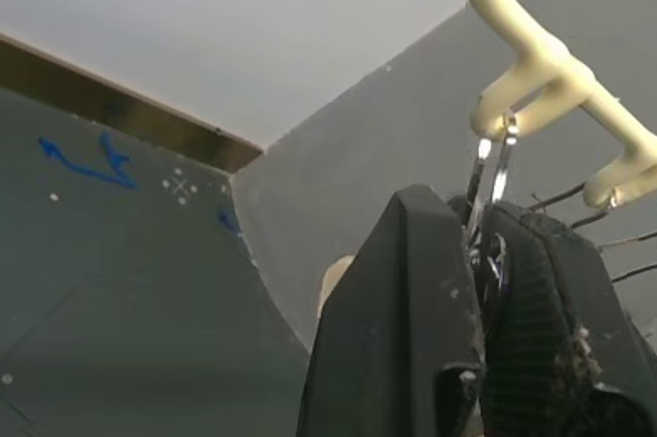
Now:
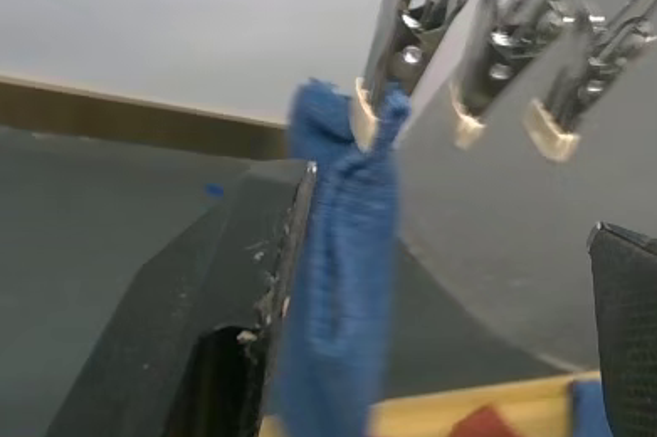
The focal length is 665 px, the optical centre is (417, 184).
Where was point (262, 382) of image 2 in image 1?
on the gripper
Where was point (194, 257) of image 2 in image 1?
on the gripper
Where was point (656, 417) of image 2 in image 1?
on the gripper
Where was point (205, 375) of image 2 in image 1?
on the gripper
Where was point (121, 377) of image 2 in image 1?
on the gripper
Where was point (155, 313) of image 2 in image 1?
on the gripper
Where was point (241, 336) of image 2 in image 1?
on the gripper
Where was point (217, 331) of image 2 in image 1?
on the gripper
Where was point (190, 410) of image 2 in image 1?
on the gripper
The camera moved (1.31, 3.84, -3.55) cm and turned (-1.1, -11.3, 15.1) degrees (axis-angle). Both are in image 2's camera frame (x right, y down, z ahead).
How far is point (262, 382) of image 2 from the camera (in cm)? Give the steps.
In image 1: it moves with the camera, so can't triangulate
Depth by eye: about 6.4 cm
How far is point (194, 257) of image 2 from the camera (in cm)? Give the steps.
In image 1: it moves with the camera, so can't triangulate
Depth by eye: about 7.0 cm
